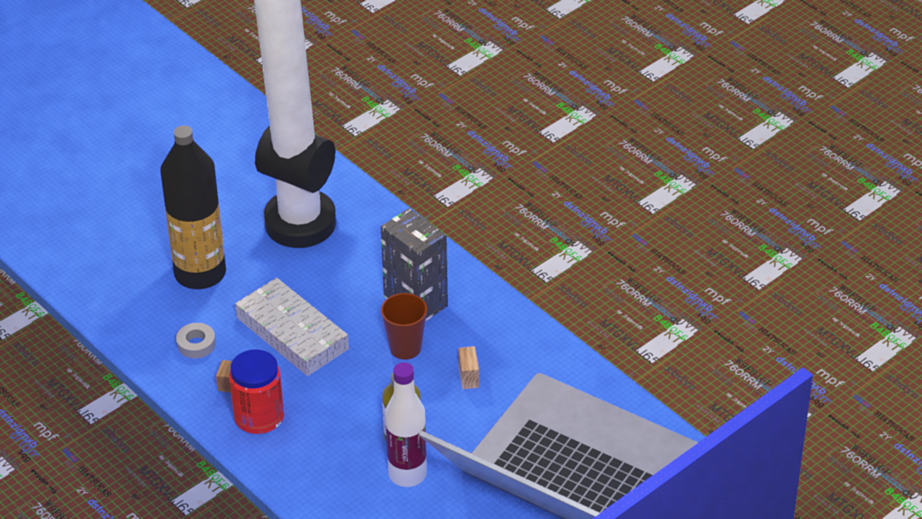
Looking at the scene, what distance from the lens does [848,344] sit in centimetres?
489.8

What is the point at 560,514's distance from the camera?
140.90 inches

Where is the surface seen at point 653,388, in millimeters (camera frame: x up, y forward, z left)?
(-261, 4817, -391)

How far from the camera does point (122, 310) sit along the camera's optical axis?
3935 mm

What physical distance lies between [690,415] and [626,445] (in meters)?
1.087

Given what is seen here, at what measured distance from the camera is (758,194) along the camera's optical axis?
522.9 cm

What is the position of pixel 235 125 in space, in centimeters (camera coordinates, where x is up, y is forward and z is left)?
(24.0, 426.6, 40.6)

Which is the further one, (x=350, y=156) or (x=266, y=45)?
(x=350, y=156)

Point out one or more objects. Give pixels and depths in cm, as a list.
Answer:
- box (292,326): 385.4 cm
- cup (404,324): 377.8 cm

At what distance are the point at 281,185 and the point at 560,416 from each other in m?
0.636

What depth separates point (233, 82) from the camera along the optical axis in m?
4.353

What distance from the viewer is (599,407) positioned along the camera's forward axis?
3751mm

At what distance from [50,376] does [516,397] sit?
4.696 ft

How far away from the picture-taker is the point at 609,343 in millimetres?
4908

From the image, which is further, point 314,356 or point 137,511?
point 137,511

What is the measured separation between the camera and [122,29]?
14.660 ft

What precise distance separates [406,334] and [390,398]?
0.175 meters

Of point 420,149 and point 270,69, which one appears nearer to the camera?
point 270,69
